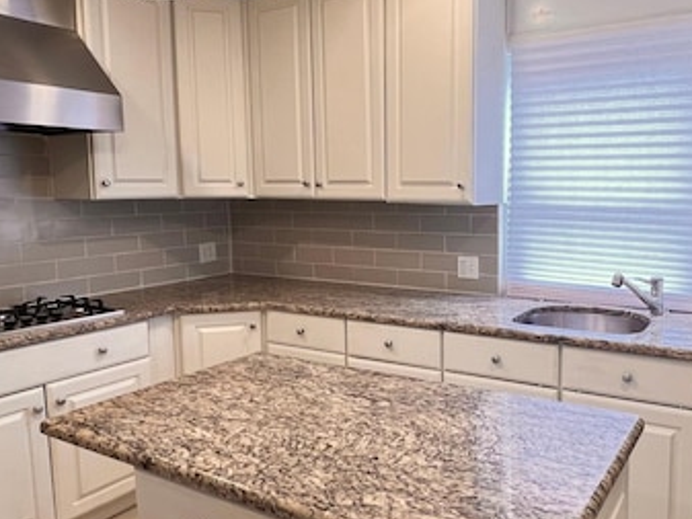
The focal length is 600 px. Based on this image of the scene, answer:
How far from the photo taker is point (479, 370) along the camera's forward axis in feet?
7.59

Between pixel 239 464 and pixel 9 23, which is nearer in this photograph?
pixel 239 464

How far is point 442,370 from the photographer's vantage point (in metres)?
2.42

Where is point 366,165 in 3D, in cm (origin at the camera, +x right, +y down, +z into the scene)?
(11, -44, 282)

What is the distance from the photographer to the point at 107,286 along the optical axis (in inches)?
126

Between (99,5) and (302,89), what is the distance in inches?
35.2

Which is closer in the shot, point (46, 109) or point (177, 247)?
point (46, 109)

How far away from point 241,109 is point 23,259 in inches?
46.7

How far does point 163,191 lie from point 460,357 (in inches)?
63.5

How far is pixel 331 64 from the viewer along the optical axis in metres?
2.87

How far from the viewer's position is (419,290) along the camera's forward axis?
10.1 feet

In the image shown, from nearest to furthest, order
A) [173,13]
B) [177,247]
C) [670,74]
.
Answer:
[670,74] < [173,13] < [177,247]

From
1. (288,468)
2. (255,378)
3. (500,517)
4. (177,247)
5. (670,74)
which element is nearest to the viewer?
(500,517)

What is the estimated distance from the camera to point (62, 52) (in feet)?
8.42

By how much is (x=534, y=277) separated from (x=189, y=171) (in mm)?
1746

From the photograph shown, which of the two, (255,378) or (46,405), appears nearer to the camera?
(255,378)

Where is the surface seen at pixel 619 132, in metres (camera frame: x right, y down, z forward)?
(1.19, -0.55, 2.46)

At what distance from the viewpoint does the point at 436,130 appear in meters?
2.59

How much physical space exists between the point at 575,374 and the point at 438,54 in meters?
1.44

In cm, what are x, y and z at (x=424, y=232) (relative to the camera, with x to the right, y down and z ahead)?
(41, -14, 303)

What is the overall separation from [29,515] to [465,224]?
82.8 inches

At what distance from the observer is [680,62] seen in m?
2.27

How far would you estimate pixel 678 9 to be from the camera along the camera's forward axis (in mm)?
2235
